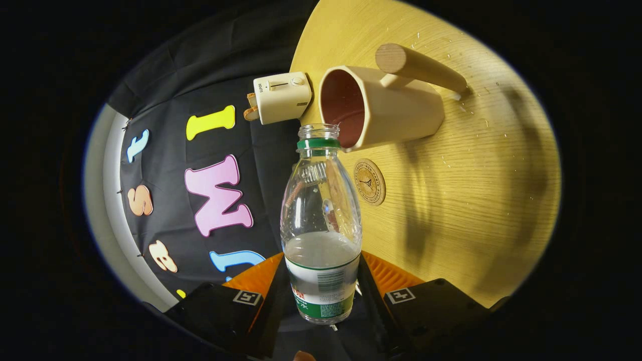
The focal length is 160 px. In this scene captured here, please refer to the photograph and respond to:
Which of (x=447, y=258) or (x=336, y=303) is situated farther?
(x=447, y=258)

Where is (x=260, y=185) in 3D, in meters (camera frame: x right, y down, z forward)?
(-0.274, -0.007, 0.652)

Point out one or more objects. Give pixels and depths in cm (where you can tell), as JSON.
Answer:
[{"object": "wooden stick handle", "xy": [418, 65]}, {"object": "clear plastic bottle", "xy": [321, 210]}, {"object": "small round wooden coaster", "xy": [369, 182], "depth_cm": 34.6}, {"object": "cream toaster", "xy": [282, 97], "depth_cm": 39.2}, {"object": "light wooden table", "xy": [476, 191]}, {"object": "cream cup", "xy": [391, 108], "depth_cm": 13.1}]

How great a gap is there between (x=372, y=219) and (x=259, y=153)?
0.559 m

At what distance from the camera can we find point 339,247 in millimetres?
102

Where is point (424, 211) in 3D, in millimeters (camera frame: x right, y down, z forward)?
(169, 48, 243)

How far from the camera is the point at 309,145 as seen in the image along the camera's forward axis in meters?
0.106

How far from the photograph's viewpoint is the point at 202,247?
55.2cm

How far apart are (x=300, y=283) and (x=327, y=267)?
30mm

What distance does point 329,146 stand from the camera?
0.107 metres

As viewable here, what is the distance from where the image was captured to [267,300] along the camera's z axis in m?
0.068

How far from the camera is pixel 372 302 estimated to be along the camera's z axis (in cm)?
6.8

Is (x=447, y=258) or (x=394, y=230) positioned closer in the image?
(x=447, y=258)

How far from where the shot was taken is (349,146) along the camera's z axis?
0.580 feet

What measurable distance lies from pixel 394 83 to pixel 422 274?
1.217 feet

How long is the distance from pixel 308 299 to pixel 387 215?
270 millimetres

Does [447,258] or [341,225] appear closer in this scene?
[341,225]

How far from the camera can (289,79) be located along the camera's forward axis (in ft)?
1.263
